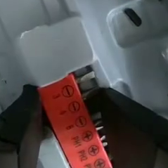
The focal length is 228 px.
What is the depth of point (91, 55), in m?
0.103
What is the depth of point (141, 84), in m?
0.106
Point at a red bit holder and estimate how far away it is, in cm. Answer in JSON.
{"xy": [73, 122], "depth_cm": 10.0}
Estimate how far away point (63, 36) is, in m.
0.099
